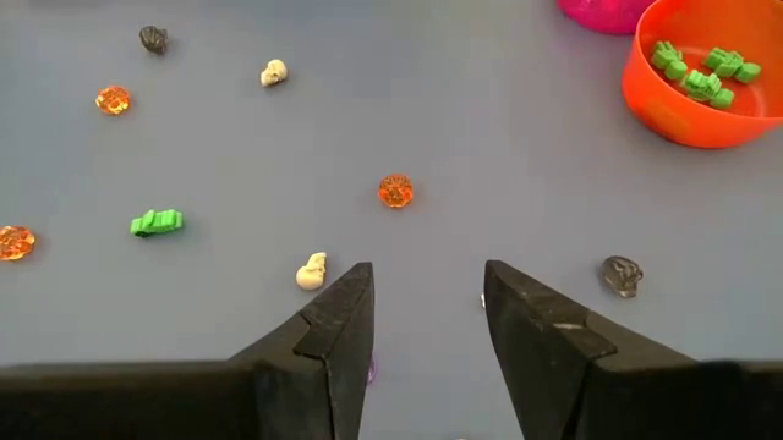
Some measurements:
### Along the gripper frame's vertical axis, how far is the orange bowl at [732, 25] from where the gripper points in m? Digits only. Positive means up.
0.087

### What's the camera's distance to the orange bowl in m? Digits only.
0.287

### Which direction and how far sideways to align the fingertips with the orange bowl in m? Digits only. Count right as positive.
0.238

